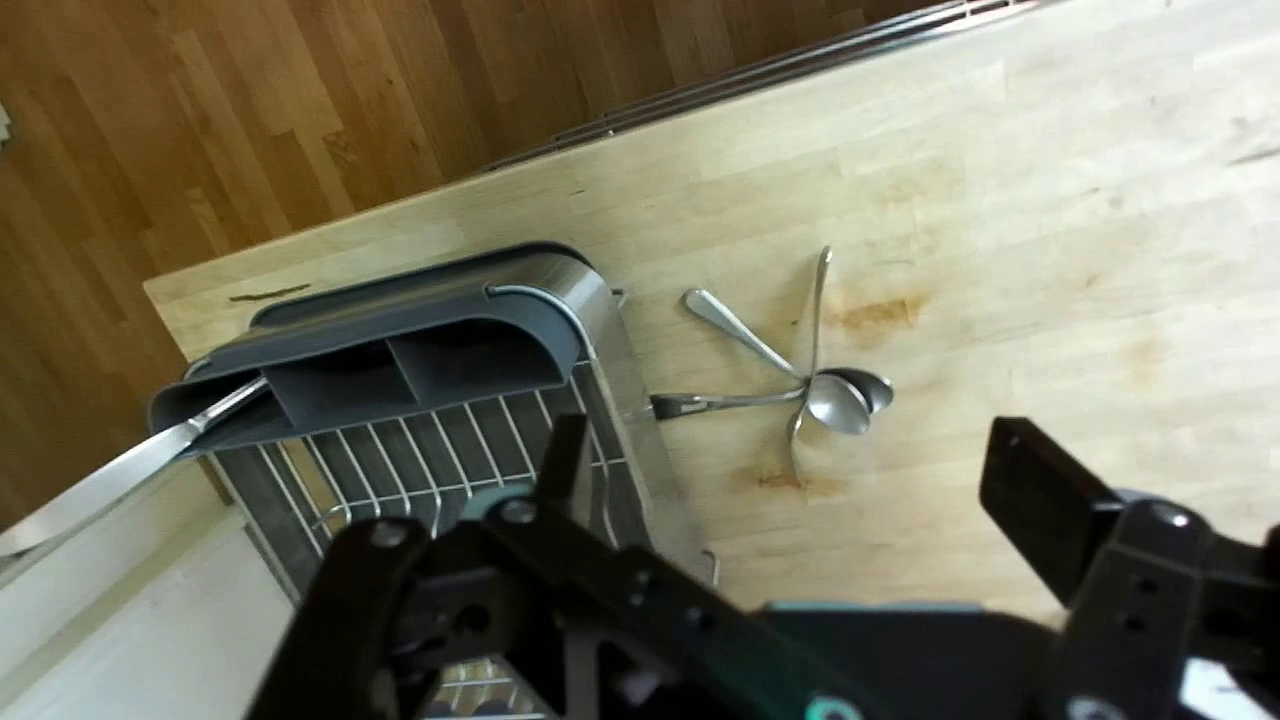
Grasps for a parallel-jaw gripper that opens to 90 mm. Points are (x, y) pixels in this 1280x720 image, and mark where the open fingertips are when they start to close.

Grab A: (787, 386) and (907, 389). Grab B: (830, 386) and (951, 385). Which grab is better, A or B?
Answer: A

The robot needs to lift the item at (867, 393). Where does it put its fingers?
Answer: [[787, 394], [905, 385]]

